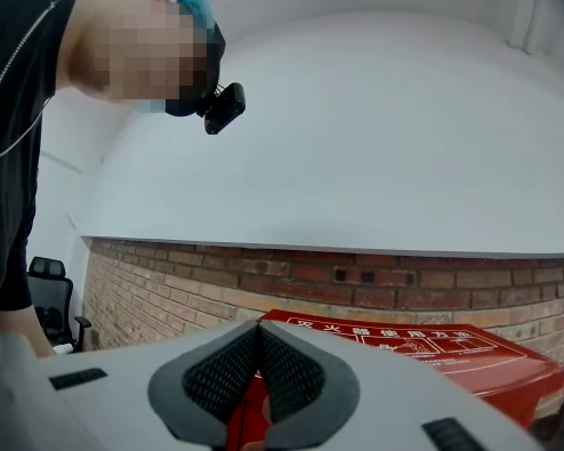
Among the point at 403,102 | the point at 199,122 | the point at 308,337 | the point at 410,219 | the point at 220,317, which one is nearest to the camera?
the point at 308,337

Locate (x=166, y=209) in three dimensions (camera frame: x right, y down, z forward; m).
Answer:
(-0.446, -0.064, 0.579)

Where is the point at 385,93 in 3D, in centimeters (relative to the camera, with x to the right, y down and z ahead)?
(32.7, -40.5, 42.1)

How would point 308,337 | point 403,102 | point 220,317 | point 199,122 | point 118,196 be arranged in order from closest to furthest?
point 308,337
point 403,102
point 220,317
point 199,122
point 118,196

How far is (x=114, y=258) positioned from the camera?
37.21 inches

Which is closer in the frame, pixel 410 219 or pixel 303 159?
pixel 410 219

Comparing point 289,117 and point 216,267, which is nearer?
point 289,117

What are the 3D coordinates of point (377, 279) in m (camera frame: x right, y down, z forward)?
(0.261, 0.144, 0.432)

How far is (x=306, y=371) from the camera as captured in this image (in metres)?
0.067

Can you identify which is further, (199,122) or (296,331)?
(199,122)

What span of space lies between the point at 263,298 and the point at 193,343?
1.558ft

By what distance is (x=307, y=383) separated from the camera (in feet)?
0.207

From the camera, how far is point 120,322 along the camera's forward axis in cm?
76.1

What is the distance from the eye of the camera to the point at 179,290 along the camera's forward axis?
2.098 feet

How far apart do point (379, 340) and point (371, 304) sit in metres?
0.295

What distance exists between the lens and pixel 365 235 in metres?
0.345

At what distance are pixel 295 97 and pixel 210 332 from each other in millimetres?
666

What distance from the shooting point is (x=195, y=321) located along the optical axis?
57.0cm

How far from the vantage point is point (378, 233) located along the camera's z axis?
33.8 cm

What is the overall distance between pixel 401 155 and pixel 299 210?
0.283 metres

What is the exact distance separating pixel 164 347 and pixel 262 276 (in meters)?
0.488

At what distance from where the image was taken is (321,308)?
0.456 metres

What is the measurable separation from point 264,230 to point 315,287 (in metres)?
0.225
